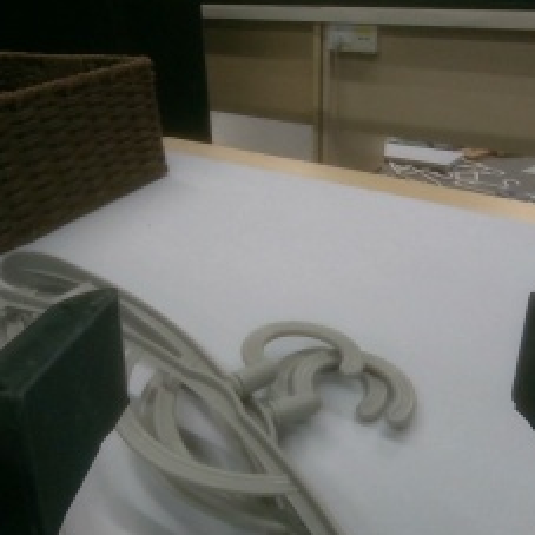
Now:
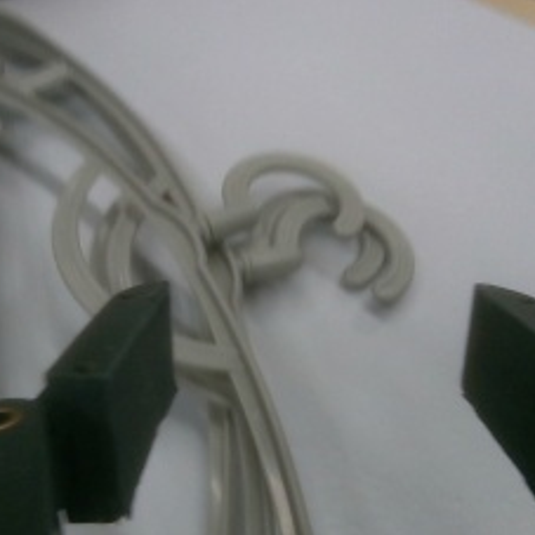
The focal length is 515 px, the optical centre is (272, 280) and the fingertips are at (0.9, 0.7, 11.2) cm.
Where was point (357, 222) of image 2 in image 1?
[358, 365]
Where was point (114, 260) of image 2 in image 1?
[161, 426]
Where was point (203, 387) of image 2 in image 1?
[261, 517]
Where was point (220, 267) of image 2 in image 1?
[254, 416]
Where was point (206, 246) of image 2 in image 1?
[240, 397]
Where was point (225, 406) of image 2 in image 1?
[283, 531]
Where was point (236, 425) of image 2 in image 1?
out of view
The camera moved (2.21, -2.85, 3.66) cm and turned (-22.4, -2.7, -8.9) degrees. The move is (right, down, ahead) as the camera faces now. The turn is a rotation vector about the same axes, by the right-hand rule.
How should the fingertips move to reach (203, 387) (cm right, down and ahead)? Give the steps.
Match in image 1: (261, 517)
Lens distortion: small
Corrected for the turn = (261, 517) rotated by (22.4, 2.7, 8.9) degrees = (267, 299)
Disparity in y = 299 - 387 = -88 px
Pixels from centre = 299 - 280 = 19 px
Depth = (focal length · move down - pixels from centre · move ahead) / disparity = (515 · (-2.85) - 19 · 3.66) / (-88) = (-1467.75 - 69.54) / (-88) = -1537.29 / (-88) = 17.5 cm
Right of the camera = (x - centre x) · depth / focal length = (203 - 272) · 17.5 / 515 = -2.3 cm
Down from the camera = (y - centre y) · depth / focal length = (387 - 280) · 17.5 / 515 = 3.6 cm
Offset = (right, down, depth) - fingertips = (-2.3, 3.6, 17.5) - (0.9, 0.7, 11.2) = (-3.2, 2.9, 6.3) cm
Between the fingers? no
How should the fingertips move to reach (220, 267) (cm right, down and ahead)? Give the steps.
Match in image 1: (254, 416)
Lens distortion: small
Corrected for the turn = (254, 416) rotated by (22.4, 2.7, 8.9) degrees = (274, 210)
Disparity in y = 210 - 267 = -57 px
Pixels from centre = 210 - 280 = -70 px
Depth = (focal length · move down - pixels from centre · move ahead) / disparity = (515 · (-2.85) - (-70) · 3.66) / (-57) = (-1467.75 - (-256.2)) / (-57) = -1211.55 / (-57) = 21.3 cm
Right of the camera = (x - centre x) · depth / focal length = (220 - 272) · 21.3 / 515 = -2.2 cm
Down from the camera = (y - centre y) · depth / focal length = (267 - 280) · 21.3 / 515 = -0.5 cm
Offset = (right, down, depth) - fingertips = (-2.2, -0.5, 21.3) - (0.9, 0.7, 11.2) = (-3.1, -1.2, 10.1) cm
Between the fingers? no
